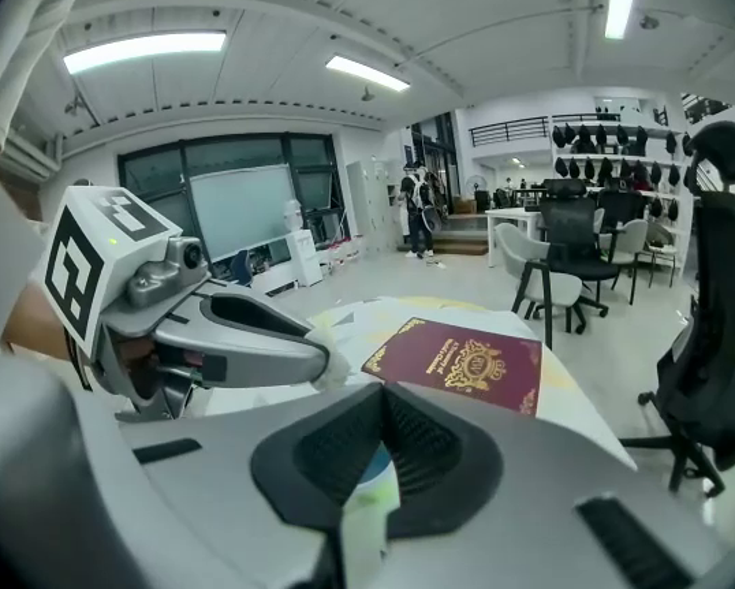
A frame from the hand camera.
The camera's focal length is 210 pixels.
> distance from the point at (x=497, y=261) to the passport at (x=459, y=364), in meters?
about 2.96 m
> Identify the one closer to the camera: the point at (x=463, y=197) or the passport at (x=459, y=364).
the passport at (x=459, y=364)
> For this image, is the point at (x=385, y=365) less than 0.12 m away from the camera?
no
> Find the depth of the point at (x=231, y=249). (Unit: meters)
about 2.87 m
> Is it the point at (x=331, y=316) or the point at (x=497, y=261) that's closer to the camera?
the point at (x=331, y=316)
> How far away does the point at (x=267, y=182) sit from the point where this was shot, in meters?
about 3.00 m
> what is distance of the point at (x=260, y=130) to the camera
(Unit: meters)
about 2.59 m
